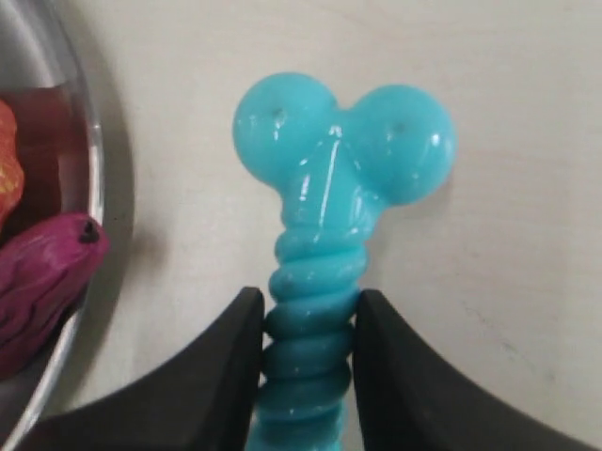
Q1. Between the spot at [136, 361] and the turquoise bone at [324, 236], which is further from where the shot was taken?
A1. The spot at [136, 361]

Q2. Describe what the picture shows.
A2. A turquoise bone-shaped toy with a ridged middle lies on a pale surface between dark gripper fingers, beside a metal bowl holding a magenta object and a red-orange one.

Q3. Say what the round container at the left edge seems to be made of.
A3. Shiny metal

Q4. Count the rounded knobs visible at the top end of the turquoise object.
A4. Two

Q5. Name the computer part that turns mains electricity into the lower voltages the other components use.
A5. The power supply unit

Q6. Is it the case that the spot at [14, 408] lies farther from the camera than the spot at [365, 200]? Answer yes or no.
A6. Yes

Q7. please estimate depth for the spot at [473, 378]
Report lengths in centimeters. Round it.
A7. About 15 cm

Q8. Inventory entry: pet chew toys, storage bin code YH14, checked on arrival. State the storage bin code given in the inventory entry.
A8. The storage bin code is YH14.

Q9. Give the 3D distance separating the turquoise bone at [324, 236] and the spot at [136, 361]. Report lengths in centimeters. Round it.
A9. About 8 cm

